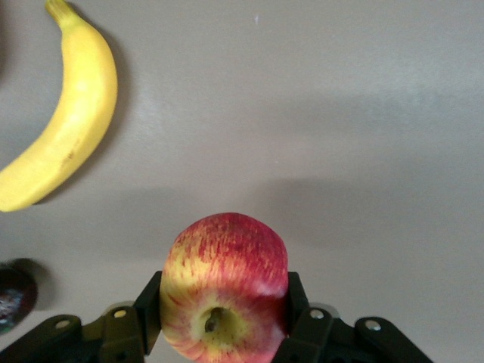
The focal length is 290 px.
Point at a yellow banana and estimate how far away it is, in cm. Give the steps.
Position in the image: (69, 122)
Edge pixels: (41, 199), (88, 24)
Size in pixels = √((88 - 41)² + (199 - 24)²) = 181 px
True size ≈ 15.4 cm
Distance = focal length × true size / size in pixels = 290 × 15.4 / 181 = 24.7 cm
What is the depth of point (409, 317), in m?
0.311
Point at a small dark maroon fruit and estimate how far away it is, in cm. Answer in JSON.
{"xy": [11, 296], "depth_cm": 26.5}
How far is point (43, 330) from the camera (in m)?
0.101
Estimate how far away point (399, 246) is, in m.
0.293
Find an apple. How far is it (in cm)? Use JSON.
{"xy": [228, 265], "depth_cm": 12.7}
